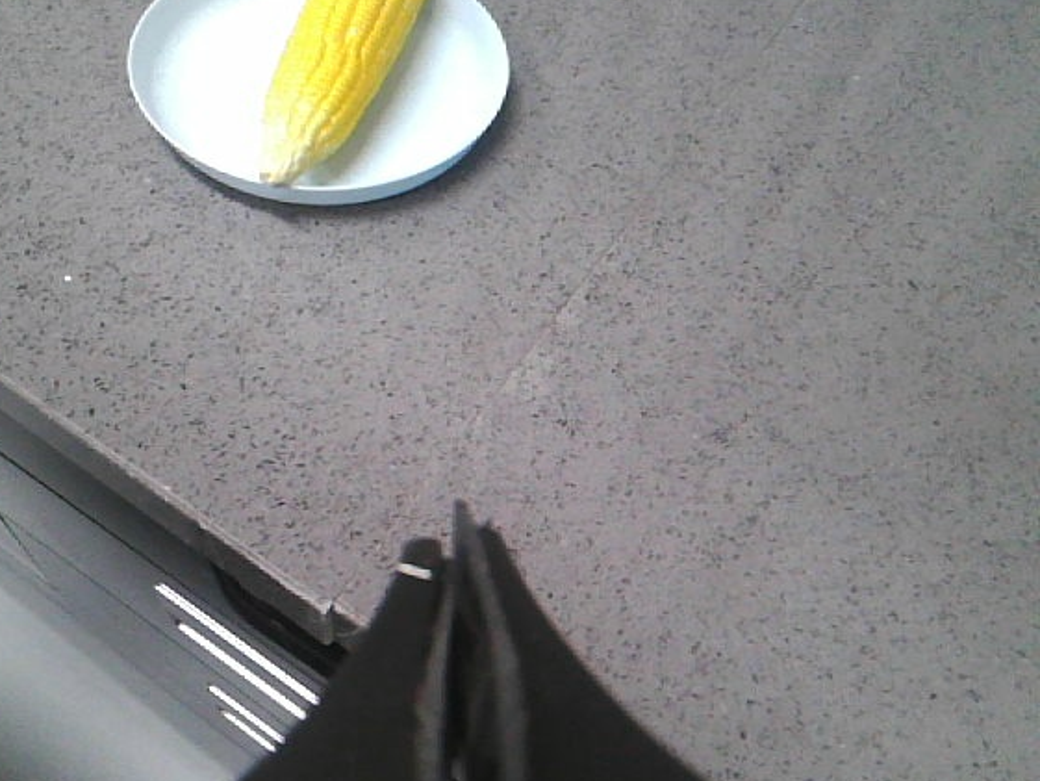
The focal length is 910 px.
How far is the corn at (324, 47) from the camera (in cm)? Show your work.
True span ≈ 4.6 cm
Edge pixels: (293, 31), (384, 77)
Apparent span = √((384 - 293)² + (77 - 31)²) = 102 px
Depth = focal length × true span / apparent span = 910 × 4.6 / 102 = 41.0 cm
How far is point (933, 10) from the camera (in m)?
0.548
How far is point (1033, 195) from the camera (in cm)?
46.1
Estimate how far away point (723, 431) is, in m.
0.369
